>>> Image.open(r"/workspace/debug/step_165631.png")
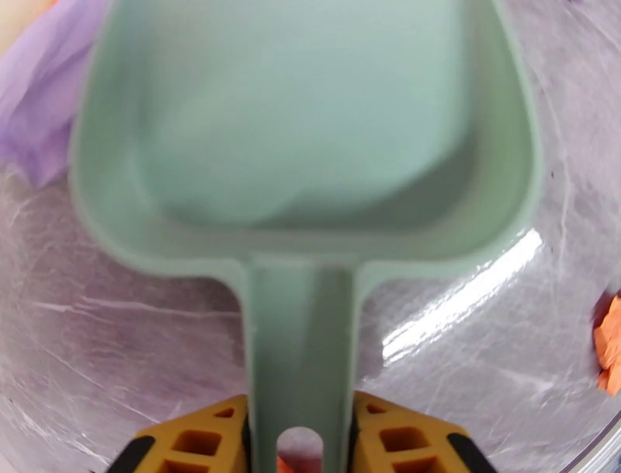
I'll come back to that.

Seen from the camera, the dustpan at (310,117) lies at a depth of 10 centimeters.
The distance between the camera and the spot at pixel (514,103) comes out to 8 centimeters.
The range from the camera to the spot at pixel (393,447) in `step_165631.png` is 7 centimeters.
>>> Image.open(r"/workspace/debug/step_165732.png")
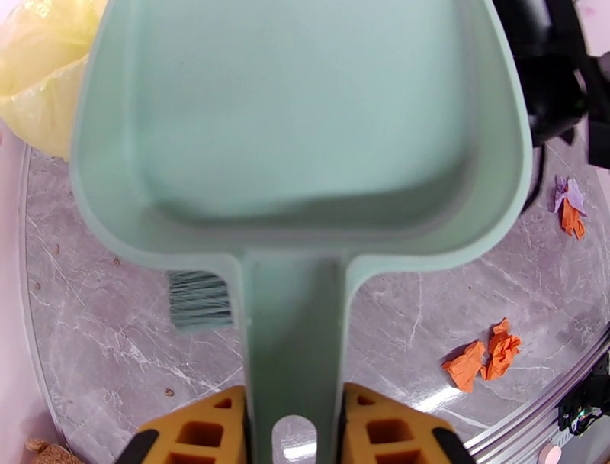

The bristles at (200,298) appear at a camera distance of 34 centimeters.
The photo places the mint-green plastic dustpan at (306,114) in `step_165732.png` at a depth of 10 centimeters.
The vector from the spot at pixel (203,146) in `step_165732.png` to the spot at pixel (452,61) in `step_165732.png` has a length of 10 centimeters.
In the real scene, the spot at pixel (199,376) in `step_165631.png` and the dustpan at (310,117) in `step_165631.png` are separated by 10 centimeters, point to point.
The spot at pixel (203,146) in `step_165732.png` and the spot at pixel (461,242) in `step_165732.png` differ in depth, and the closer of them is the spot at pixel (461,242) in `step_165732.png`.
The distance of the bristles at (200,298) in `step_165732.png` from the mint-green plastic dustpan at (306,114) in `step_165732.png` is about 29 centimeters.
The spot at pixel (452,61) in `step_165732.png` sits 9 centimeters from the camera.
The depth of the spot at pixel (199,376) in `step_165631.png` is 12 centimeters.
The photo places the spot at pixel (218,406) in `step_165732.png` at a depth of 8 centimeters.
